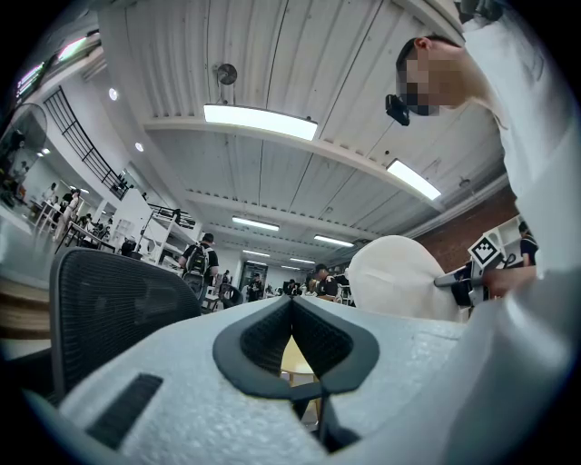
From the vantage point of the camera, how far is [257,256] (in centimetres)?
497.7

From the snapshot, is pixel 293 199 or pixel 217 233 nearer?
pixel 293 199

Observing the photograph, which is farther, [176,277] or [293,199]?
[293,199]

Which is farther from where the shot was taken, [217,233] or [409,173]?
[217,233]

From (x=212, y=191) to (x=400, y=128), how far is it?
3.578 metres

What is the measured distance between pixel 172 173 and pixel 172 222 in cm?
116.3

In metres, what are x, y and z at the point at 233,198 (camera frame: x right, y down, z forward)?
(-1.338, -0.738, 3.027)

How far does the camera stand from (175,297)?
0.213m

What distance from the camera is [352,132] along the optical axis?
1.393m

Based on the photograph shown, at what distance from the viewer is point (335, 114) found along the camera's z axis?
1.247 meters

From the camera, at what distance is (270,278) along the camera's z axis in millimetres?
5074

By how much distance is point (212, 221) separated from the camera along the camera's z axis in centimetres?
417.9

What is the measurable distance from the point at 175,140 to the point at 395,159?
10.511ft

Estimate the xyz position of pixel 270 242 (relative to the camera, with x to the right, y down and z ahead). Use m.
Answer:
(-0.687, 0.452, 4.667)

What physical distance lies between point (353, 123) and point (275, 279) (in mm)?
5140

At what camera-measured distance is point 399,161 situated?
1.266 metres

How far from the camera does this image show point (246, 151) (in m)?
1.857
